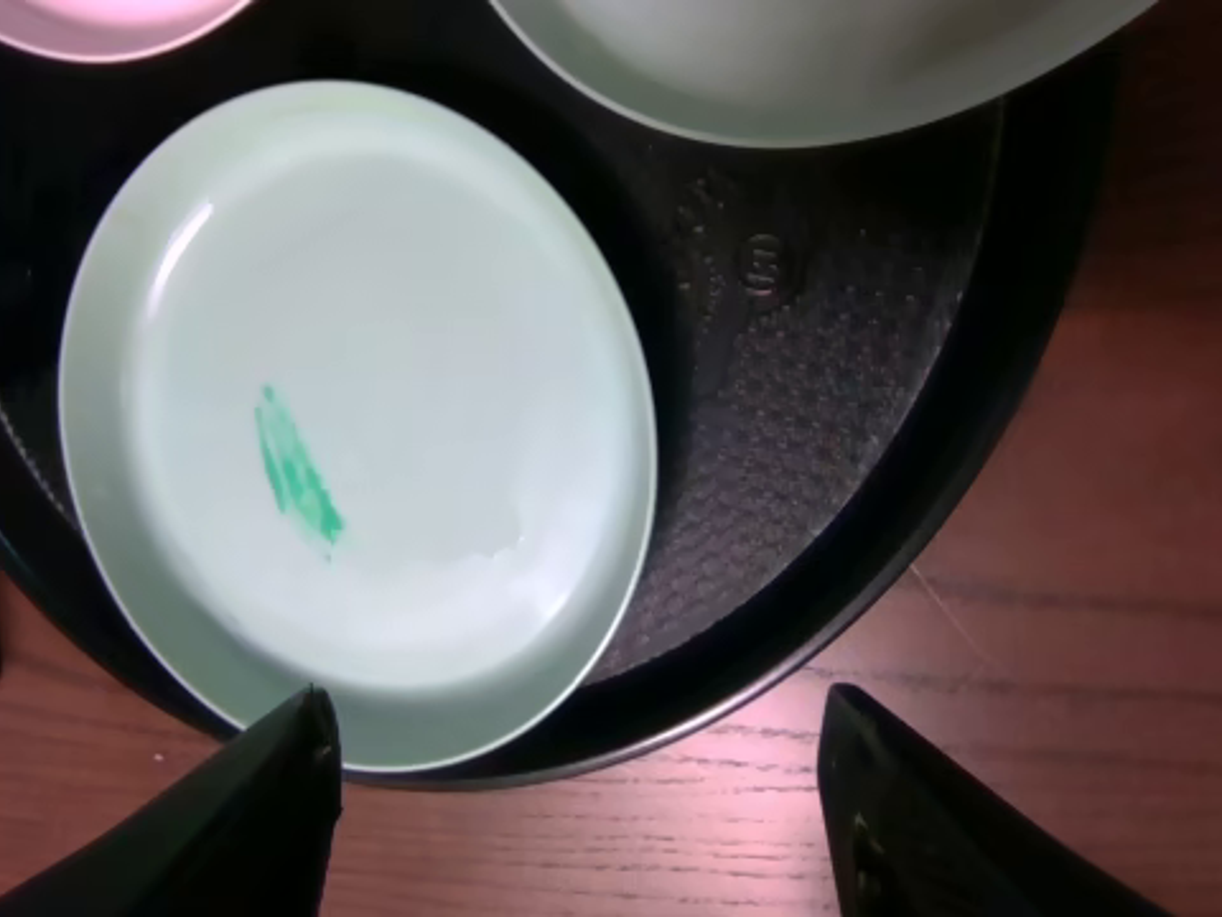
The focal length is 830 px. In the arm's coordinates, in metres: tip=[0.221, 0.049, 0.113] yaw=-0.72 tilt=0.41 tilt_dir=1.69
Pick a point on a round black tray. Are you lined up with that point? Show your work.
Round black tray: pixel (843, 276)
Going straight down, the gripper lands at: (719, 522)
Offset right in the picture ≈ 0.027 m
Offset up in the picture ≈ 0.061 m
Picture right, in the arm's axes = (cos(yaw), sin(yaw)) = (cos(-0.72), sin(-0.72)) = (0.752, -0.659)
Picture up, in the arm's axes = (-sin(yaw), cos(yaw)) = (0.659, 0.752)
Move = offset right × picture right + offset up × picture up = 0.027 × (0.752, -0.659) + 0.061 × (0.659, 0.752) = (0.061, 0.028) m
Target = tip + move = (0.221, 0.049) + (0.061, 0.028) = (0.282, 0.077) m
Distance to move = √(0.061² + 0.028²) = 0.067 m
Lined up (within 0.02 m)? 0.067 ≥ 0.02, so no
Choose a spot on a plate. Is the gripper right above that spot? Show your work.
Plate: pixel (357, 408)
Going straight down, the gripper lands at: (719, 522)
Offset right in the picture ≈ -0.103 m
Offset up in the picture ≈ 0.025 m
Picture right, in the arm's axes = (cos(yaw), sin(yaw)) = (cos(-0.72), sin(-0.72)) = (0.752, -0.659)
Picture up, in the arm's axes = (-sin(yaw), cos(yaw)) = (0.659, 0.752)
Move = offset right × picture right + offset up × picture up = -0.103 × (0.752, -0.659) + 0.025 × (0.659, 0.752) = (-0.061, 0.087) m
Target = tip + move = (0.221, 0.049) + (-0.061, 0.087) = (0.160, 0.136) m
Distance to move = √((-0.061)² + 0.087²) = 0.106 m
Lined up (within 0.02 m)? 0.106 ≥ 0.02, so no
